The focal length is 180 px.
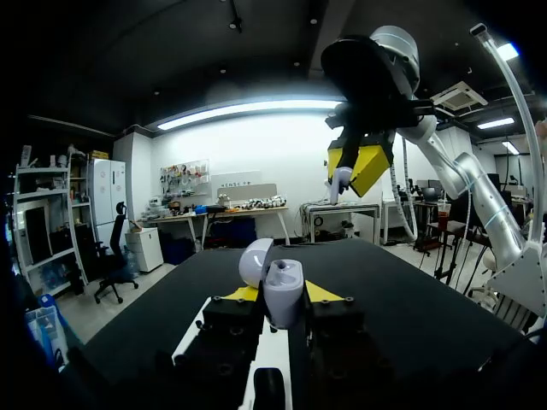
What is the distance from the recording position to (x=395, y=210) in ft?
10.073

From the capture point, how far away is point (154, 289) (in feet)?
1.125

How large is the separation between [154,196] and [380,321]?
405.7cm

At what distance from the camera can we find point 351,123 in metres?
0.172

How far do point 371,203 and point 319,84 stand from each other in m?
2.269

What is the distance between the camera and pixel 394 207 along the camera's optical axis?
3.054 metres

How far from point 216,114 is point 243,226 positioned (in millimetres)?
1944

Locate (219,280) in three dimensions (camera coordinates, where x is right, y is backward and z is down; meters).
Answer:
(-0.171, -0.417, 0.167)

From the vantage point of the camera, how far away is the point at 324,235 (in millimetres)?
2854

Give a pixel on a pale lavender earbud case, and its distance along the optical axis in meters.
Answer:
(284, 298), 0.087 meters

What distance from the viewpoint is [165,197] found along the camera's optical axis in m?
3.013

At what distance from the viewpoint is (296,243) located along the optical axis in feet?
10.391

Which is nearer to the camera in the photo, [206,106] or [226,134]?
[206,106]

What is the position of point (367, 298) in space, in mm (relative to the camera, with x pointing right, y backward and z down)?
(159, -298, 162)

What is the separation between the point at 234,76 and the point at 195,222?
8.762 ft

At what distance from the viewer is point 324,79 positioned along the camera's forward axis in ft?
8.109

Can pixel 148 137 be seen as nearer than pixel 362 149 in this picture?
No
